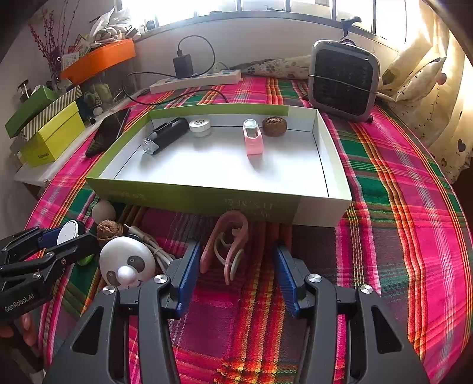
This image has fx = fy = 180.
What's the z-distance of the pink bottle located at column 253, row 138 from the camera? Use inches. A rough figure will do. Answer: 7 in
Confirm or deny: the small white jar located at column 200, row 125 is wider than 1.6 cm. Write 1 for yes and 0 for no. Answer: 1
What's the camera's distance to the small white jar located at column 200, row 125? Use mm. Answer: 209 mm
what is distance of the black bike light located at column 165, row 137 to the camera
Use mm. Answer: 213 mm
